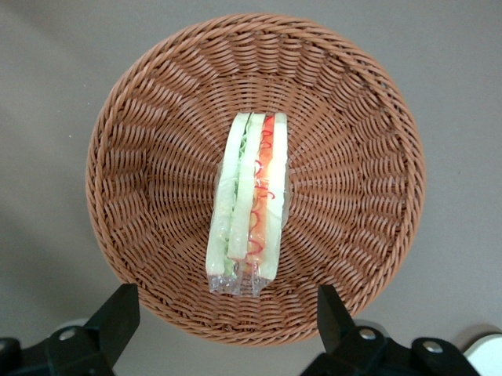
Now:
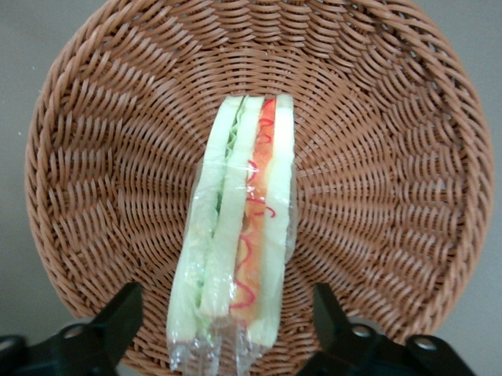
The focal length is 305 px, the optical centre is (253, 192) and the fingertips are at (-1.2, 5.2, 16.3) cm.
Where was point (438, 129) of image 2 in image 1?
[389, 141]
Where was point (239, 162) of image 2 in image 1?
[249, 161]
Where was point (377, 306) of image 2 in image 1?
[347, 272]
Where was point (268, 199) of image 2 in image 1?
[270, 186]
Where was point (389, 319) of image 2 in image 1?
[355, 280]
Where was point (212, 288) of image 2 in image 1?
[235, 242]
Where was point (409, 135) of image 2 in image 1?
[370, 144]
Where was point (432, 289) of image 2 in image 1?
[385, 256]
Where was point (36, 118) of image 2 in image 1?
[98, 125]
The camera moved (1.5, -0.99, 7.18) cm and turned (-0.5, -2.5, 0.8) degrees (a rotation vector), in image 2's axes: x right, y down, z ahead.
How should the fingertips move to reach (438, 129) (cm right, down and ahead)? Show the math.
Match in image 1: (389, 141)
Lens distortion: small
Without the rotation = (389, 141) rotated by (0.5, 2.5, -0.8) degrees = (405, 135)
Shift in x = 405 - 438 = -33 px
Pixels from centre = 405 - 253 = 152 px
Depth = (focal length × move right - pixels from centre × move ahead) / shift = (305 × 1.5 - 152 × 7.18) / (-33) = (457.5 - 1091.36) / (-33) = -633.86 / (-33) = 19.2 cm
Right of the camera ≈ 11.8 cm
Down from the camera ≈ -4.0 cm
From the fingertips = (right, down, depth) - fingertips = (11.8, -4.0, 19.2) - (-1.2, 5.2, 16.3) = (13.0, -9.2, 2.9) cm
Would closing now pinch that exact spot? no
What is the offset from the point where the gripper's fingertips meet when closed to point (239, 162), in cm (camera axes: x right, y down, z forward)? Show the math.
Match in image 1: (249, 161)
Lens distortion: small
Without the rotation = (249, 161) rotated by (0.5, 2.5, -0.8) degrees = (262, 158)
Shift in x = 262 - 239 = 23 px
Pixels from centre = 262 - 253 = 9 px
Depth = (focal length × move right - pixels from centre × move ahead) / shift = (305 × 1.5 - 9 × 7.18) / 23 = (457.5 - 64.62) / 23 = 392.88 / 23 = 17.1 cm
Right of the camera = (x - centre x) × depth / focal length = (239 - 253) × 17.1 / 305 = -0.8 cm
Down from the camera = (y - centre y) × depth / focal length = (162 - 192) × 17.1 / 305 = -1.7 cm
From the fingertips = (right, down, depth) - fingertips = (-0.8, -1.7, 17.1) - (-1.2, 5.2, 16.3) = (0.4, -6.9, 0.8) cm
Would closing now pinch that exact spot? no
